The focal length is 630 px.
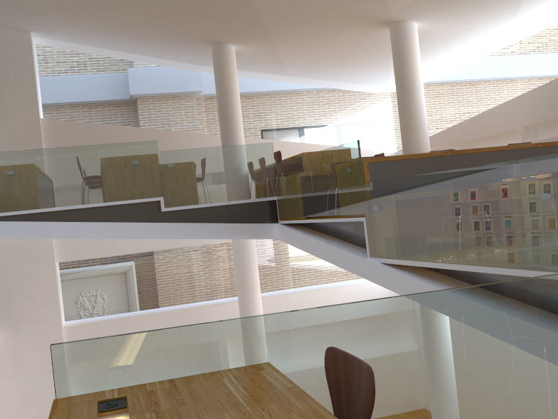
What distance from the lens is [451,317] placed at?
99.5 inches

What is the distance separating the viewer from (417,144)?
32.2 ft

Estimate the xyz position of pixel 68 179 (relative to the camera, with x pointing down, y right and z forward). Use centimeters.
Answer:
(-39, -273, 817)

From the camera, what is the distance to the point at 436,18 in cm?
968

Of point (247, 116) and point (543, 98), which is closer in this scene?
point (543, 98)

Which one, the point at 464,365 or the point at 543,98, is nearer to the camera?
the point at 464,365

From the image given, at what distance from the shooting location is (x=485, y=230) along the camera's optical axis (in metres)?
4.79

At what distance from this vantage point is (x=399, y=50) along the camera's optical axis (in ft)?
32.4

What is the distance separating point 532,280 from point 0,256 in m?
11.3

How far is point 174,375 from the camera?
2.31 m

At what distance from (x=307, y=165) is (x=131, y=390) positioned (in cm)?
584

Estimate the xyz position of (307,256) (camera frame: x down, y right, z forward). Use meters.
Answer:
(1.04, 0.62, 13.98)

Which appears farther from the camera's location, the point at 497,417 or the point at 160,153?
the point at 160,153

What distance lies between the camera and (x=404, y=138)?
993cm

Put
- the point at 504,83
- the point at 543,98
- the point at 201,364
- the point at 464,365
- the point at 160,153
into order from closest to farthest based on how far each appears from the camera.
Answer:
the point at 201,364 < the point at 464,365 < the point at 160,153 < the point at 543,98 < the point at 504,83

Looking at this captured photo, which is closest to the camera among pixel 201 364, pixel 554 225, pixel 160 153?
pixel 201 364

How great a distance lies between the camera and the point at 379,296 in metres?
14.2

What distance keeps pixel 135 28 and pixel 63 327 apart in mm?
5901

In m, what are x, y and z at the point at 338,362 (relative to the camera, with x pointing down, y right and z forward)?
(0.49, 0.19, 2.03)

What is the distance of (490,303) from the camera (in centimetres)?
256

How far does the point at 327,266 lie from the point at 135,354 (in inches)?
471

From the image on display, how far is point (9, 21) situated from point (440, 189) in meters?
9.55

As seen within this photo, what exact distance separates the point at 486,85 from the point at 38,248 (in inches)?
347
